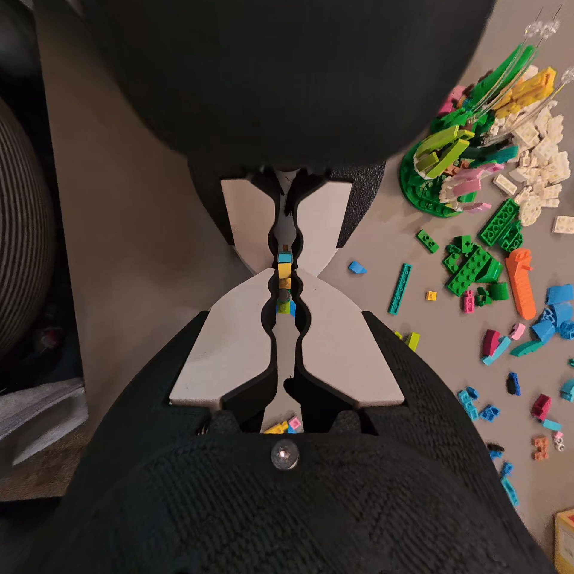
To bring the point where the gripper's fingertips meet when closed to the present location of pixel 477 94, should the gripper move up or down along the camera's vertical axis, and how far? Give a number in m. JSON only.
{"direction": "up", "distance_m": 0.148}

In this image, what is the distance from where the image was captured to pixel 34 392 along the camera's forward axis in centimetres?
16.5

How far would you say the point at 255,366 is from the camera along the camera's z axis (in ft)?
0.239

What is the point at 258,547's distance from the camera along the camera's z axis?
39 millimetres

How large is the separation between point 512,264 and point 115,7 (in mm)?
316

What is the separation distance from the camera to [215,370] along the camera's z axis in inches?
2.83

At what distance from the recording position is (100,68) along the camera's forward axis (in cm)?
17.5

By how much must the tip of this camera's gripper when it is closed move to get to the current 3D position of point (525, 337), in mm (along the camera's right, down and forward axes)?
(249, 61, 106)

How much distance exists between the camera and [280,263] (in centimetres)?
14.3

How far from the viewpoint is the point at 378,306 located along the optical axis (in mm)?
222

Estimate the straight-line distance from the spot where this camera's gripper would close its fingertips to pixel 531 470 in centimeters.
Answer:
36.0

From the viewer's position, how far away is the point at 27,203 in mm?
191

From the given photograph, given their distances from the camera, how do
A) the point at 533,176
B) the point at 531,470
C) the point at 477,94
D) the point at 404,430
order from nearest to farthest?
the point at 404,430 < the point at 477,94 < the point at 533,176 < the point at 531,470

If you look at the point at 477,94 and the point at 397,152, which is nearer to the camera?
the point at 397,152

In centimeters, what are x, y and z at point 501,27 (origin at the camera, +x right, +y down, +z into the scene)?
(19.9, -24.1, 22.4)

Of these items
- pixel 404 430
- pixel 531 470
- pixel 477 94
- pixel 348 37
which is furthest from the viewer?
pixel 531 470

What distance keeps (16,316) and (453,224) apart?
390 mm

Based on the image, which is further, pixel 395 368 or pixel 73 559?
pixel 395 368

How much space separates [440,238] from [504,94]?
0.361ft

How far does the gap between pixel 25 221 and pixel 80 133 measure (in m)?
0.083

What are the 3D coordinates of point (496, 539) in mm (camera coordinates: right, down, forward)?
(34, 42, 40)

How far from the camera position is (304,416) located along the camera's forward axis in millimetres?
215

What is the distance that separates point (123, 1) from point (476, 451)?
9.9cm

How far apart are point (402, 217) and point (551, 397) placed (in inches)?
10.26

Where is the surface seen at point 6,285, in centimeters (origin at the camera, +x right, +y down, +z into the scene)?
(-21.6, -0.1, 18.5)

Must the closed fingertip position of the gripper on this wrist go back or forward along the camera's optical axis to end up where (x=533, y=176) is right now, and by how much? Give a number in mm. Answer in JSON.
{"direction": "forward", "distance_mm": 91}

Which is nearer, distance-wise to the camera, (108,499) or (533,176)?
(108,499)
